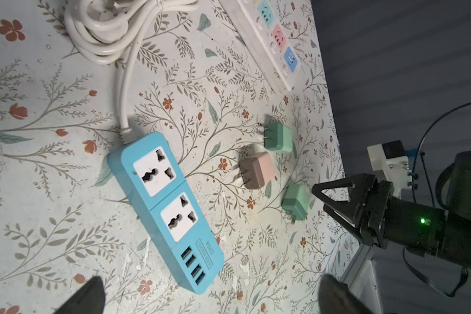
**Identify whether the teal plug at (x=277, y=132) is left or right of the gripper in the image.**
Right

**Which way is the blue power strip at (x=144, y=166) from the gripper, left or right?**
Left

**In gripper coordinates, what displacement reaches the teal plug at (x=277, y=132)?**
Right by 4.3 inches, down by 2.1 inches and forward by 11.3 inches

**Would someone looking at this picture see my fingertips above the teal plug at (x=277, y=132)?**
No

